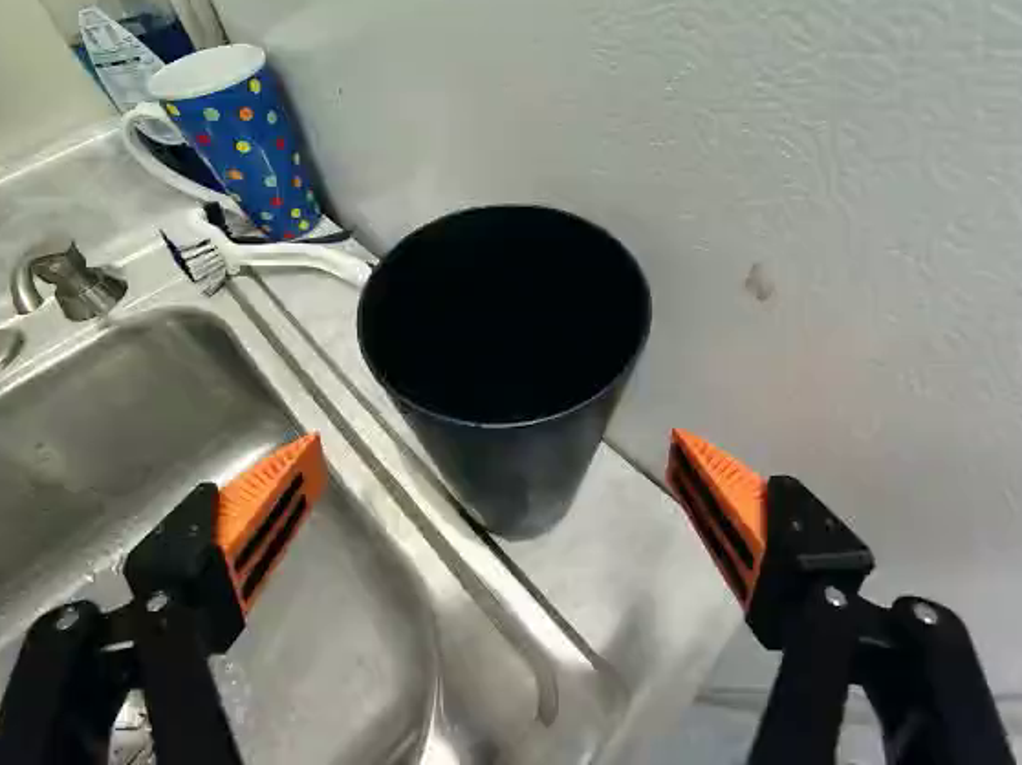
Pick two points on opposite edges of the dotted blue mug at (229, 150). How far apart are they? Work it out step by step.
Real size ≈ 12.9 cm
Endpoints: (155, 175), (293, 129)
Apparent size = √((293 − 155)² + (175 − 129)²) = 145 px
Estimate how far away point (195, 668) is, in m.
0.090
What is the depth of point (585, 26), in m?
0.134
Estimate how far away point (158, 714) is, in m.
0.082
